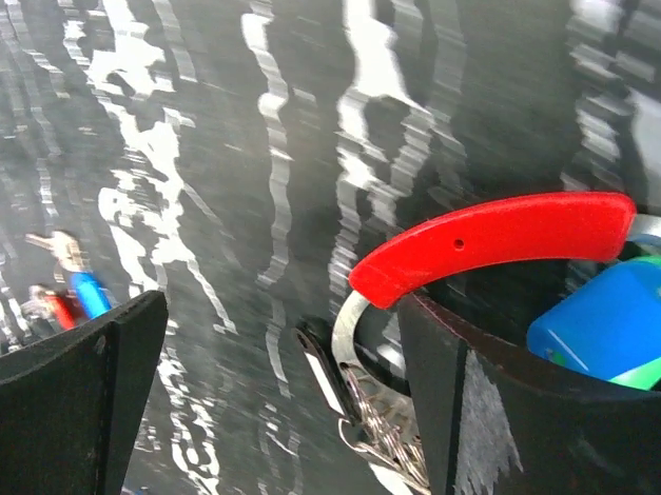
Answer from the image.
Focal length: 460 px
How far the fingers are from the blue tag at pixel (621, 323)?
9.3 cm
